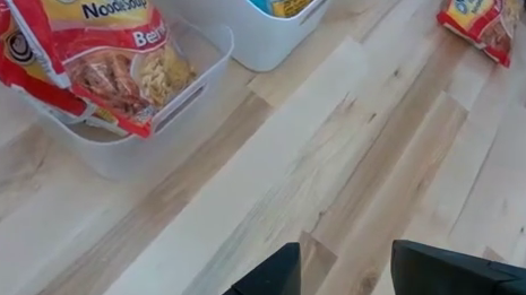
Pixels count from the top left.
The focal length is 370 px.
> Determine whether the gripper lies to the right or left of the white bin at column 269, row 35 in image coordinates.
right
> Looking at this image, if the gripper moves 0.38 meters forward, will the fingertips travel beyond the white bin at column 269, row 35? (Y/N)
Y
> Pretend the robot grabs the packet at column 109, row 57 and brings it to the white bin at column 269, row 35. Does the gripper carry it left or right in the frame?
right
